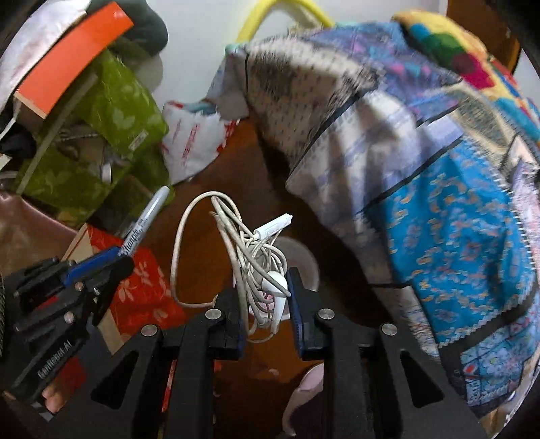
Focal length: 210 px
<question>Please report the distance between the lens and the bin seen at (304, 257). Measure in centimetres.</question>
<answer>around 44.6 cm</answer>
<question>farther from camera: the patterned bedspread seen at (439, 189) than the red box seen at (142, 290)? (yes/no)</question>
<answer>no</answer>
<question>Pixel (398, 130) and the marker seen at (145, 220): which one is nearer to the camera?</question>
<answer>the marker seen at (145, 220)</answer>
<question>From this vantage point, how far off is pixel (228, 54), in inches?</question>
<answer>around 11.5 in</answer>
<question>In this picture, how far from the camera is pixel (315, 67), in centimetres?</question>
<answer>around 19.5 cm</answer>
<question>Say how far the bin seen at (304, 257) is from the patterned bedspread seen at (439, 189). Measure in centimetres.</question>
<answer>around 31.4 cm</answer>
